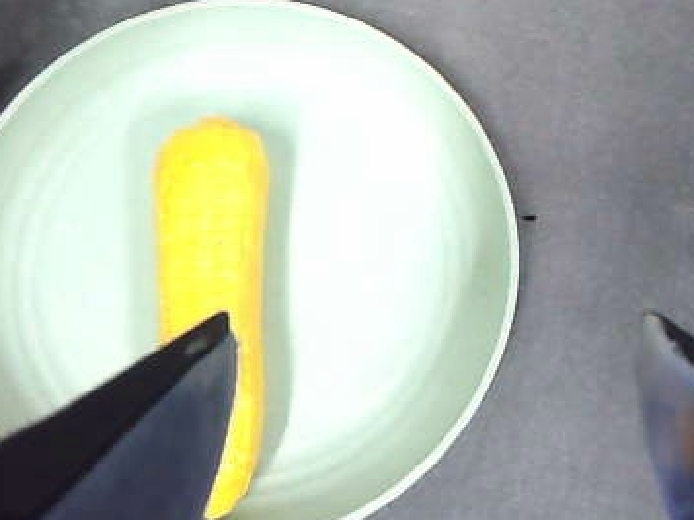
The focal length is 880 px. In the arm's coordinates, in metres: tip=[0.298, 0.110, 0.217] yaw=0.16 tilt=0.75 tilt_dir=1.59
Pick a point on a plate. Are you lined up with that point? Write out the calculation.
Plate: at (425, 228)
Going straight down, the gripper lands at: (362, 434)
Offset right in the image ≈ 0.021 m
Offset up in the image ≈ 0.079 m
Image right, in the arm's axes = (cos(yaw), sin(yaw)) = (cos(0.16), sin(0.16)) = (0.987, 0.159)
Image up, in the arm's axes = (-sin(yaw), cos(yaw)) = (-0.159, 0.987)
Move = offset right × image right + offset up × image up = 0.021 × (0.987, 0.159) + 0.079 × (-0.159, 0.987) = (0.008, 0.081) m
Target = tip + move = (0.298, 0.110) + (0.008, 0.081) = (0.306, 0.191) m
Distance to move = √(0.008² + 0.081²) = 0.081 m
Lined up (within 0.02 m)? 0.081 ≥ 0.02, so no
